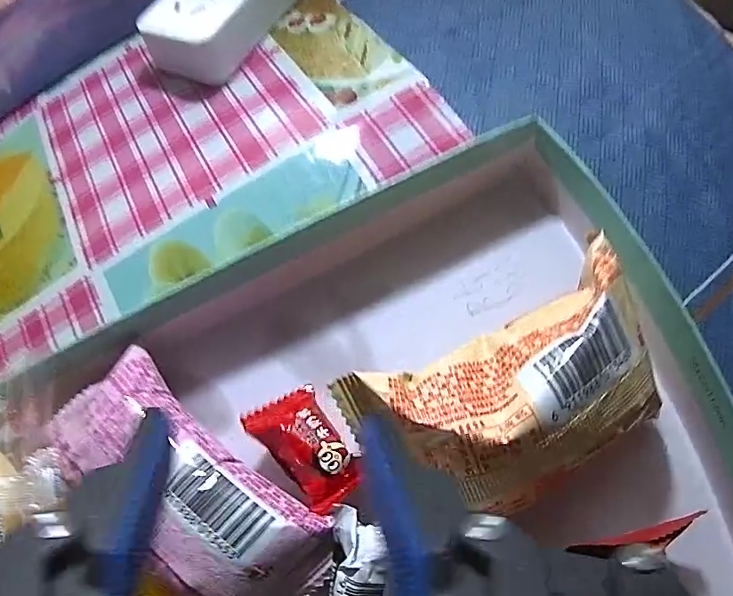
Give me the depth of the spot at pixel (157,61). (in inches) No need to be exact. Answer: Looks like 10 inches.
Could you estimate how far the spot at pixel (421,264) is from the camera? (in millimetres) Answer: That's 204 millimetres.
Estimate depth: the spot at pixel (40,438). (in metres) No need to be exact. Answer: About 0.15 metres from the camera.
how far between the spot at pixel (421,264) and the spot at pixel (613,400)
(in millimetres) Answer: Just about 89 millimetres.
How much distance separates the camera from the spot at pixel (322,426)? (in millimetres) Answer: Its depth is about 175 millimetres.
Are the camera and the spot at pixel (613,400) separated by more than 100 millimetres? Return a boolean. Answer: True
